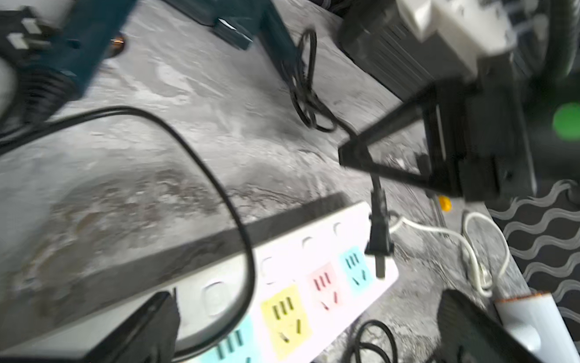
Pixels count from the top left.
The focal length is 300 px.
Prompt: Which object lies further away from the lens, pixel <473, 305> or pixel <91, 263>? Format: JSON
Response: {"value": "pixel <91, 263>"}

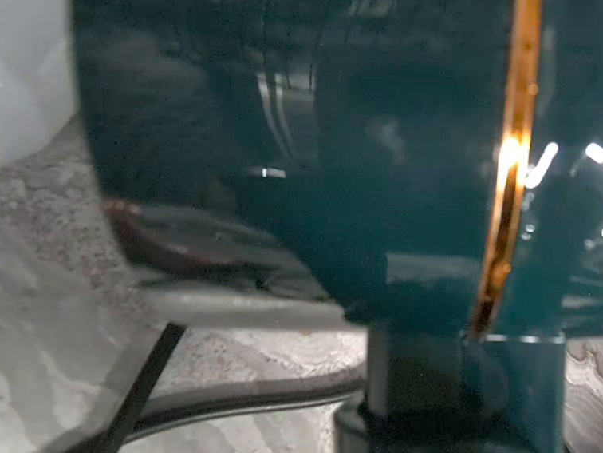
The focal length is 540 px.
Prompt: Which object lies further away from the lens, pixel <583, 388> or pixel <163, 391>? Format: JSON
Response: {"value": "pixel <583, 388>"}

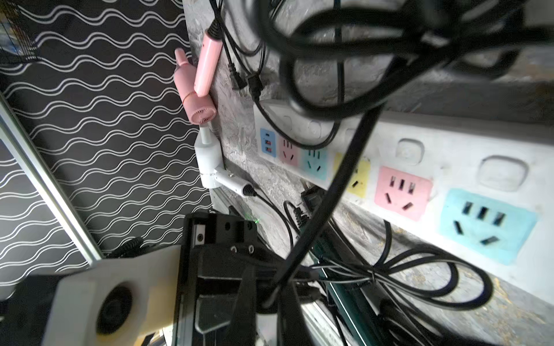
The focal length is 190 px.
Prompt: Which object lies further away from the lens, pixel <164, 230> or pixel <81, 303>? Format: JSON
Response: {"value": "pixel <164, 230>"}

